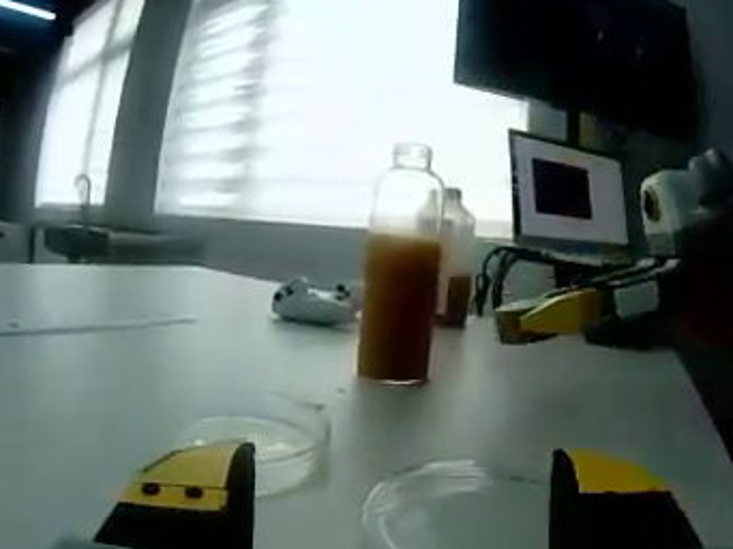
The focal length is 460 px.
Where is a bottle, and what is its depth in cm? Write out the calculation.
Pixel: (395, 288)
Opposite edges: (365, 259), (440, 267)
Apparent size = √((440 − 365)² + (267 − 259)²) = 75 px
Physical size ≈ 6.7 cm
Depth = focal length × physical size ÷ apparent size = 460 × 6.7 ÷ 75 = 41.1 cm
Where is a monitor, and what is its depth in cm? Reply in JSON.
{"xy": [571, 31], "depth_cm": 85.6}
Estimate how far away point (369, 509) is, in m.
0.198
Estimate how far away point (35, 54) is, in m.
3.383
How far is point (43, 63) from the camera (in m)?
3.355
